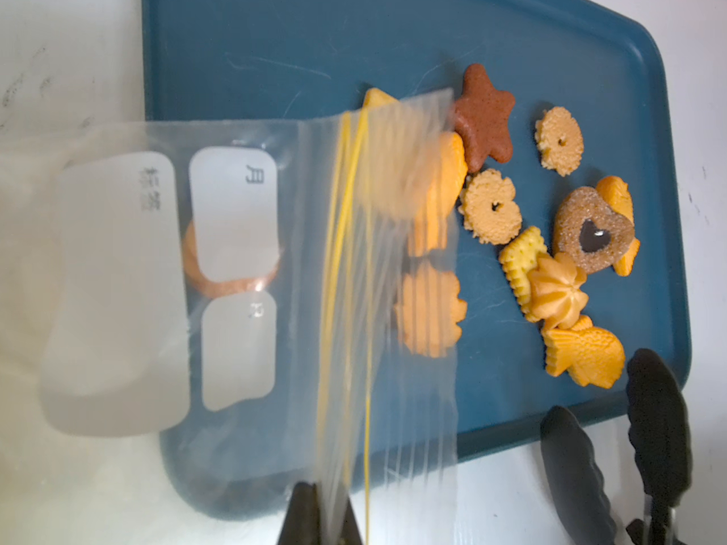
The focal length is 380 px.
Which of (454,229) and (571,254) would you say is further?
(571,254)

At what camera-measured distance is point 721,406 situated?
0.36 metres

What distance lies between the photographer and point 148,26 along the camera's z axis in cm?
14.7

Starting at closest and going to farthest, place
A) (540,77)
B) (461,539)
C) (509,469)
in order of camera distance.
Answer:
(461,539) → (509,469) → (540,77)

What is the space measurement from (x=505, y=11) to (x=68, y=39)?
247 millimetres

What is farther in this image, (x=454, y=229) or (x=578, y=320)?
(x=578, y=320)

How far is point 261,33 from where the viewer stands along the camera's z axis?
0.17 m

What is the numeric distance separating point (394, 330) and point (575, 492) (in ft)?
0.47

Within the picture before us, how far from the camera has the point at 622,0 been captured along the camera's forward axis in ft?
1.10

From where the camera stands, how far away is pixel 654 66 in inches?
13.07

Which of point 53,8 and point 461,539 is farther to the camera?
point 461,539

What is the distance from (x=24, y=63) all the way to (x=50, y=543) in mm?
162

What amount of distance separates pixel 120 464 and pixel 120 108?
130 mm

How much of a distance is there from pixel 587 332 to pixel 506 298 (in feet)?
0.20

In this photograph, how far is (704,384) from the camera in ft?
1.15

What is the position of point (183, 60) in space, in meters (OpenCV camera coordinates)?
(-0.077, -0.084, 0.156)

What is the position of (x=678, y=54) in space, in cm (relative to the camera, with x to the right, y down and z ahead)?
(27.2, -17.8, 37.3)

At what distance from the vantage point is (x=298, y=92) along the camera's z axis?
0.592 ft

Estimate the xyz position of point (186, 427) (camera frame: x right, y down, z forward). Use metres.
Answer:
(-0.070, 0.057, 0.141)

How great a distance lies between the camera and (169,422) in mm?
138

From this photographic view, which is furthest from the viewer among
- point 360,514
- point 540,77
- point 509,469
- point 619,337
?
point 619,337

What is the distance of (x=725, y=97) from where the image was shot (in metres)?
0.41

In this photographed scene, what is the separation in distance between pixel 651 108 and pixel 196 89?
1.148 ft
